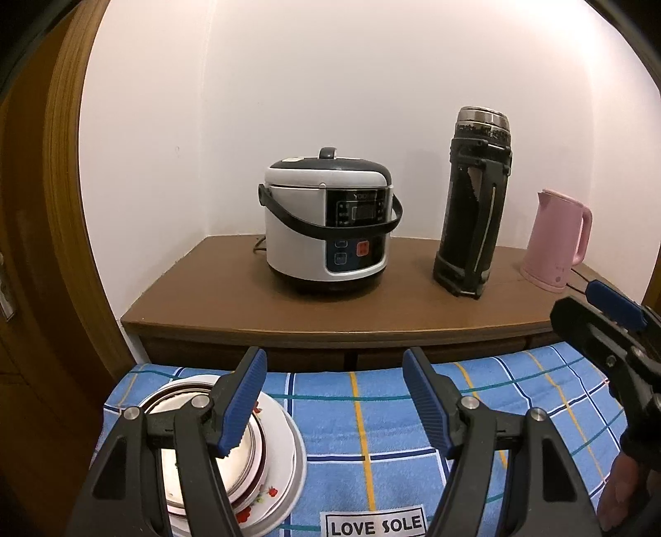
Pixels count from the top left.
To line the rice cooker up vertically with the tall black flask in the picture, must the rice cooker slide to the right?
yes
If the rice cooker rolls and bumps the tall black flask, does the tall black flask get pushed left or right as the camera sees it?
right
